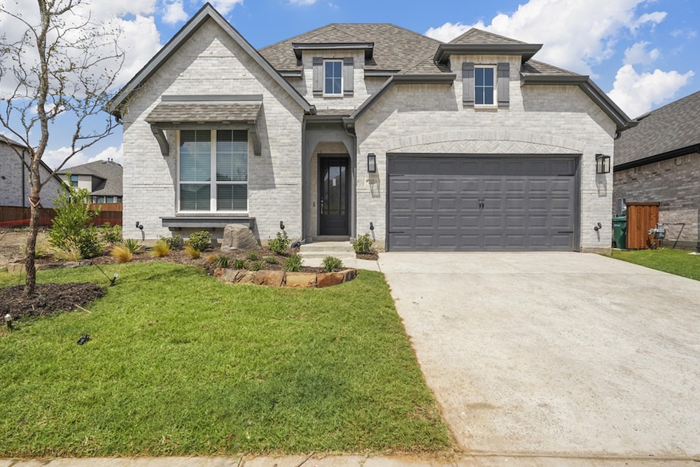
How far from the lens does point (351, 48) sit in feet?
41.6

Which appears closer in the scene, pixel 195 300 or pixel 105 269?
pixel 195 300

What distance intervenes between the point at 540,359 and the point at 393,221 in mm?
7450

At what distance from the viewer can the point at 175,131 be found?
10.7m

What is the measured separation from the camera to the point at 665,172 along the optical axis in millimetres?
13755

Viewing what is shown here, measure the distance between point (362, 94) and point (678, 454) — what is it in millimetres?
12664

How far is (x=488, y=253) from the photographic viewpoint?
35.4 feet

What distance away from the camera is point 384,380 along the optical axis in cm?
313

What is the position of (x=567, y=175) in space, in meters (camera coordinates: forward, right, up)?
(11.10, 6.91, 1.86)

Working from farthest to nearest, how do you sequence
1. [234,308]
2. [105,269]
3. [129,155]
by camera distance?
[129,155]
[105,269]
[234,308]

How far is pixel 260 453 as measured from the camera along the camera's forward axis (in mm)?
2327

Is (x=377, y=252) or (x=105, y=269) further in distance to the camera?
(x=377, y=252)

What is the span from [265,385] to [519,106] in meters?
11.3

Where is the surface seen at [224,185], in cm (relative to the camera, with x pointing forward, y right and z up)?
(1080, -384, 148)

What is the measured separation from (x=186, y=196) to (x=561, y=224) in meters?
11.7

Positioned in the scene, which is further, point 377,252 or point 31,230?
point 377,252

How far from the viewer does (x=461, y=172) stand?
11067 millimetres

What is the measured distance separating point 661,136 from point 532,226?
9340 millimetres

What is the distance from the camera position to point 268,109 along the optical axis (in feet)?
35.0

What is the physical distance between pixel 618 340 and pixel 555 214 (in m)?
7.78

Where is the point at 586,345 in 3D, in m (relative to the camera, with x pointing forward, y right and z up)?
(4.13, 2.78, -1.32)

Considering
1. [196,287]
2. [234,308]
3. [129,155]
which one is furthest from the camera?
[129,155]

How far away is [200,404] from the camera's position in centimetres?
275
